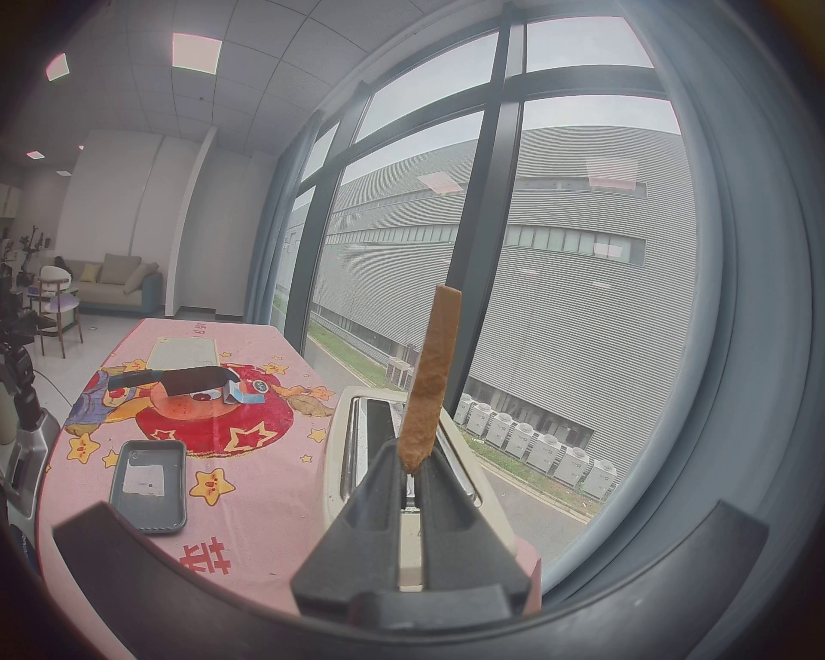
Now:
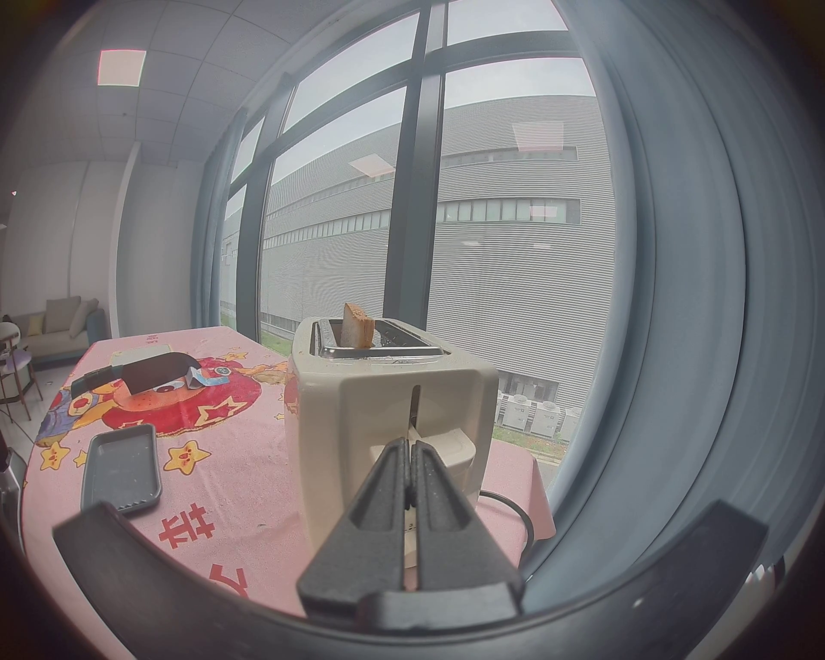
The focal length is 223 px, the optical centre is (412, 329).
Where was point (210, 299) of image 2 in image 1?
[266, 283]
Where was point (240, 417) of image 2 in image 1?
[269, 450]
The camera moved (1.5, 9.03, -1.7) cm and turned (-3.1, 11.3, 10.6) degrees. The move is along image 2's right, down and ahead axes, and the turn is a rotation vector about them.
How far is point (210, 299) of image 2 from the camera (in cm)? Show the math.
Match in image 1: (266, 283)
Lens distortion: too large to triangulate
Depth ≈ 168.4 cm
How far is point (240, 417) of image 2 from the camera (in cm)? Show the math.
Match in image 1: (269, 450)
Lens distortion: too large to triangulate
Depth ≈ 27.9 cm
